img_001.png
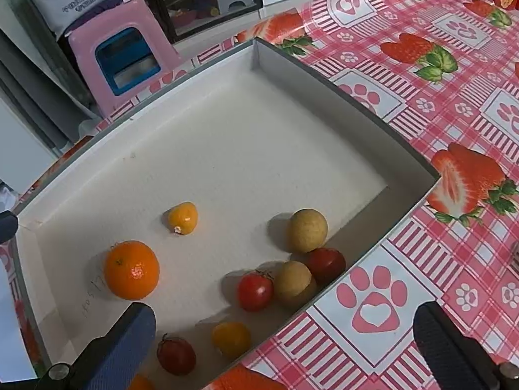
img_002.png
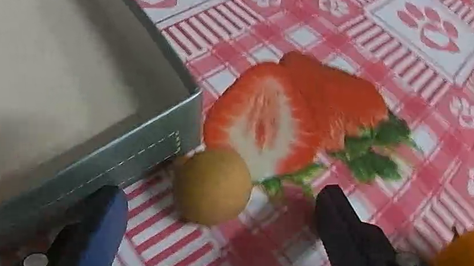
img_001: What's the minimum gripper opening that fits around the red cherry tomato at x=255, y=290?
2.2 cm

